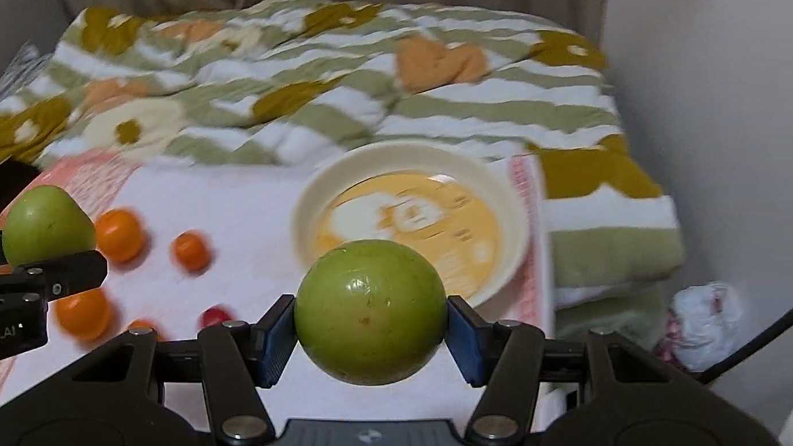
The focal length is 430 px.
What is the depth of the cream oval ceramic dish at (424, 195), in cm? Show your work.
Actual size ≈ 19.8 cm
Edge pixels: (304, 188), (527, 242)
Apparent size = √((527 - 304)² + (242 - 188)²) = 229 px
Depth = focal length × actual size / apparent size = 430 × 19.8 / 229 = 37.2 cm
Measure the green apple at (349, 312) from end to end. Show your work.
Actual size ≈ 4.5 cm
Edge pixels: (294, 312), (446, 312)
Apparent size = 446 - 294 = 152 px
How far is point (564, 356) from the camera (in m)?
0.086
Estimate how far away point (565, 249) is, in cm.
49.5
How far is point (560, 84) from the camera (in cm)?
83.0
